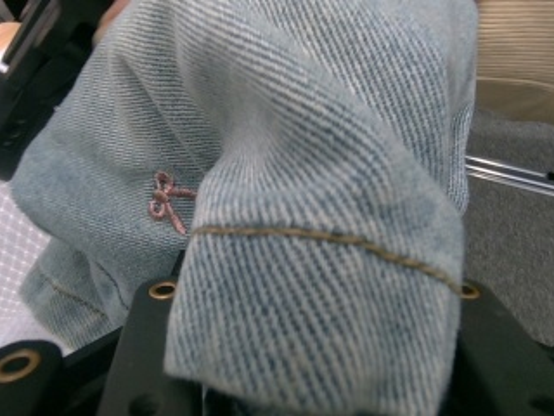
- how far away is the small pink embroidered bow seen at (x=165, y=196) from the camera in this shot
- 0.097m.
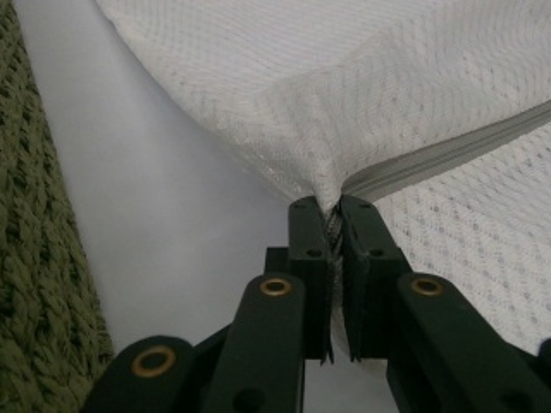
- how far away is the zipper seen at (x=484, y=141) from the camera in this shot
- 0.166m.
